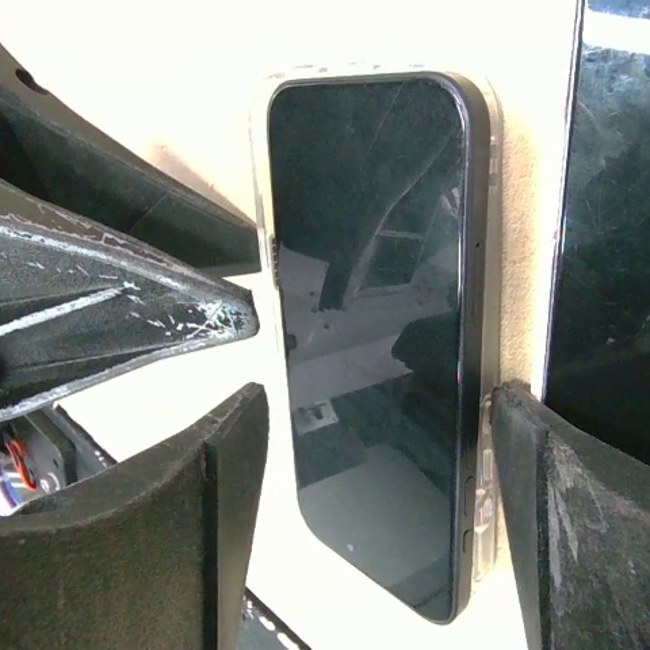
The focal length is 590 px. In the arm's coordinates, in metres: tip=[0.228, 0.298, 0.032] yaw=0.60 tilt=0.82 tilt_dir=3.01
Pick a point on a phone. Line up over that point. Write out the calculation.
Phone: pixel (371, 327)
Going straight down, the gripper lands at: (393, 387)
Gap right in the image ≈ -0.007 m
Gap up in the image ≈ 0.015 m
Image right, in the arm's axes = (cos(yaw), sin(yaw)) = (cos(0.60), sin(0.60)) = (0.825, 0.565)
Image up, in the arm's axes = (-sin(yaw), cos(yaw)) = (-0.565, 0.825)
Move = gap right × image right + gap up × image up = -0.007 × (0.825, 0.565) + 0.015 × (-0.565, 0.825) = (-0.014, 0.008) m
New position = tip + move = (0.228, 0.298) + (-0.014, 0.008) = (0.214, 0.306) m
Length of the move = √((-0.014)² + 0.008²) = 0.016 m
Already lined up (within 0.02 m)? 0.016 < 0.02, so yes
